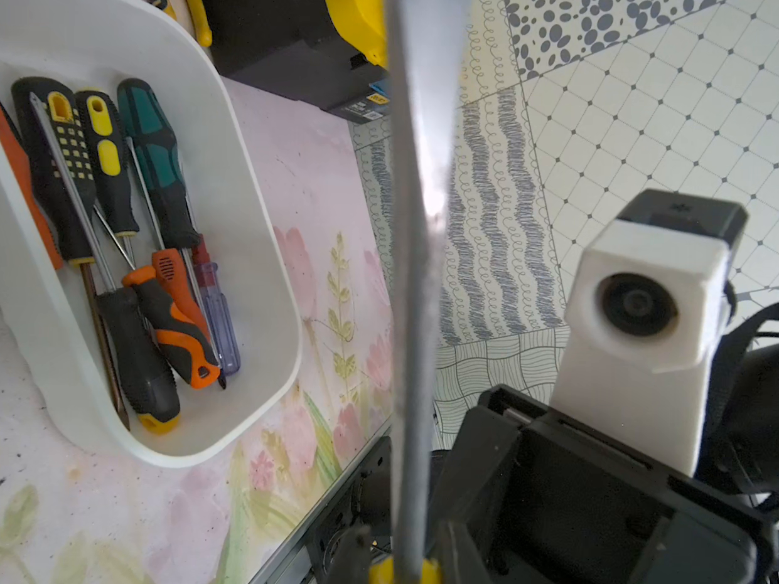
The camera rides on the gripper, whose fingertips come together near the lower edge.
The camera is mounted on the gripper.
Work out where to send the fingers, relative to themselves, to reach the storage box at (15, 9). (in centimetres) Digits only. Count right and down and forward as positive. (-19.5, -12.0, 19.2)
How far does the screwdriver at (144, 372) lie from the point of view of this shot, in centimetres? Digits only. 25.5
How far apart sideways are the gripper tips and the screwdriver at (144, 372), and in what direction, in centimetres? Digits only. Use signs: + is right. -15.6
